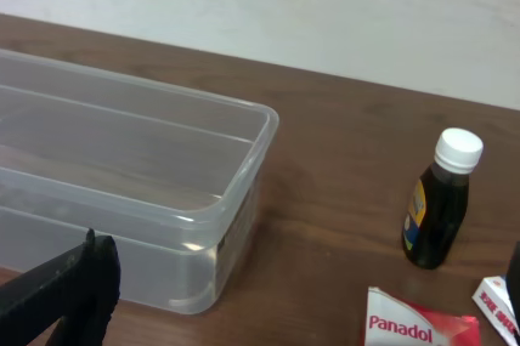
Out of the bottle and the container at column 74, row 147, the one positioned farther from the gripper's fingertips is the container.
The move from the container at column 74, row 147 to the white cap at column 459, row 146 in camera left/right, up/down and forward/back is 31.4 cm to the right, 0.5 cm up and 8.1 cm back.
